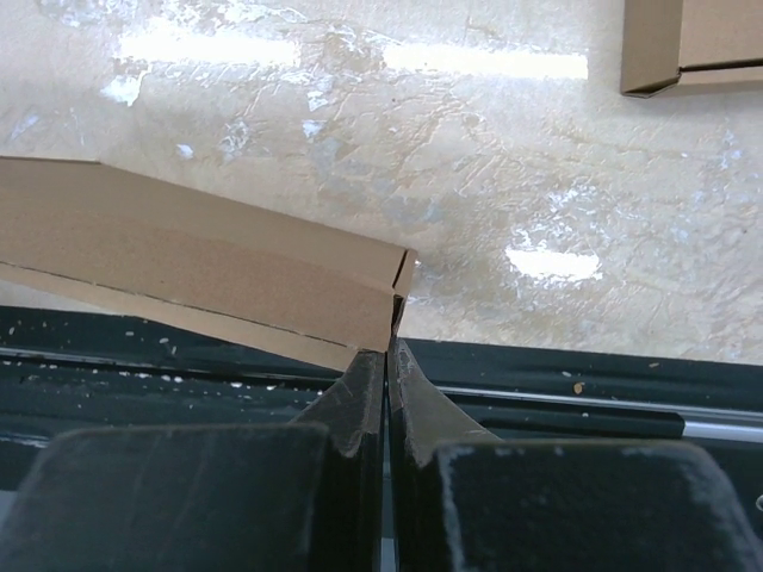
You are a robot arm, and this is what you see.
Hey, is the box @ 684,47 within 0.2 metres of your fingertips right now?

yes

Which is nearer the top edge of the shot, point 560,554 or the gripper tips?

the gripper tips

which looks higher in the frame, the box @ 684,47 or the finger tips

the box @ 684,47

